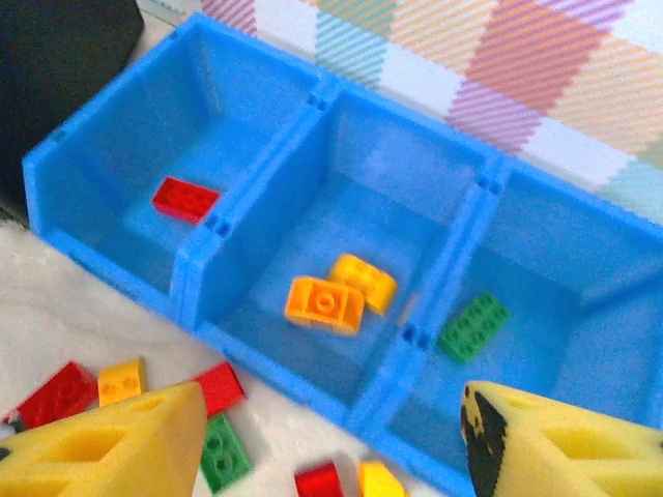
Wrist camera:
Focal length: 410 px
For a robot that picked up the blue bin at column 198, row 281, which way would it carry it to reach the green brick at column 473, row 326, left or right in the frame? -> right
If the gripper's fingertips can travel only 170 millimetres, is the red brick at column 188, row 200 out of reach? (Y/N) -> Y
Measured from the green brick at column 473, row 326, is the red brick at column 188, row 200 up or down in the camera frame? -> up
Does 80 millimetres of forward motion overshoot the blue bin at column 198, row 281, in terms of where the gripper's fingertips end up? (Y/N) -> N
